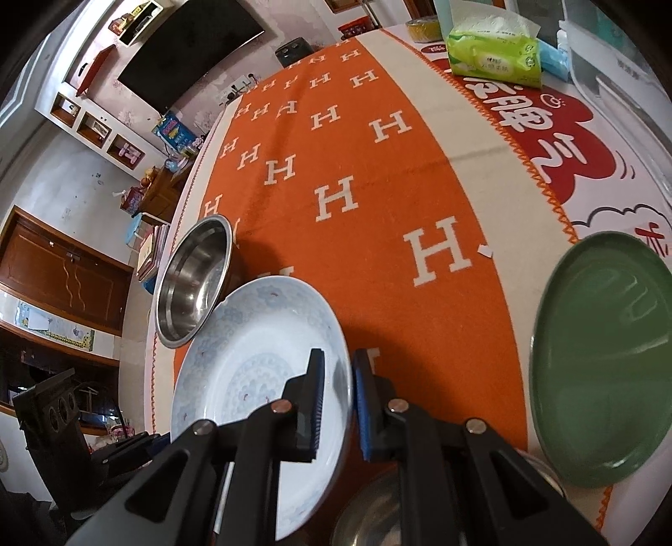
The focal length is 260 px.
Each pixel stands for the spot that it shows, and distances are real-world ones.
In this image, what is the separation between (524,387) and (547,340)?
0.033 metres

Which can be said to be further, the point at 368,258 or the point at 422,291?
the point at 368,258

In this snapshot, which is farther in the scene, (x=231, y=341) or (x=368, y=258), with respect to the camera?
(x=368, y=258)

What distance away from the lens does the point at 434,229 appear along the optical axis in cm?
18.8

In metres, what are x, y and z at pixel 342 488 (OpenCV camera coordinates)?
(0.004, 0.151, 0.151)

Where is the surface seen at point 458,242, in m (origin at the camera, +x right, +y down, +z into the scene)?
(0.091, -0.035, 0.176)

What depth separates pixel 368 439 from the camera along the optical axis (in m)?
0.064

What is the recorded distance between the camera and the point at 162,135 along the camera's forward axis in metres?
1.549

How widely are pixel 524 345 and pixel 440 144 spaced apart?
0.647 ft

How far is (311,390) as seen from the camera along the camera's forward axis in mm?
84

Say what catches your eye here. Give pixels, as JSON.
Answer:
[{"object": "green plate", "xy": [601, 357]}]

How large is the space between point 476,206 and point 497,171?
46 mm

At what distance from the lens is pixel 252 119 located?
438 millimetres

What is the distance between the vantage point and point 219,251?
279mm

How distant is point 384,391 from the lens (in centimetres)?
8.4

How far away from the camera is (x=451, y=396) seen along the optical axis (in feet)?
0.477

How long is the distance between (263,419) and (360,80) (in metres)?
0.462
